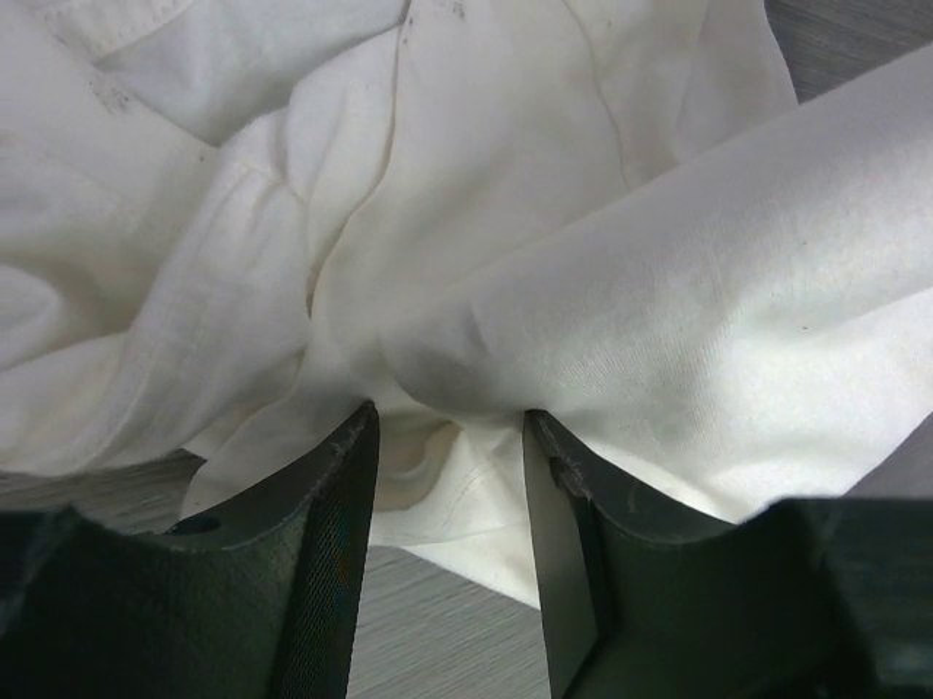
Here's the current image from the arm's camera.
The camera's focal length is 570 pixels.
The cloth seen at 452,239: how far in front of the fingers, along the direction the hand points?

4.4 centimetres

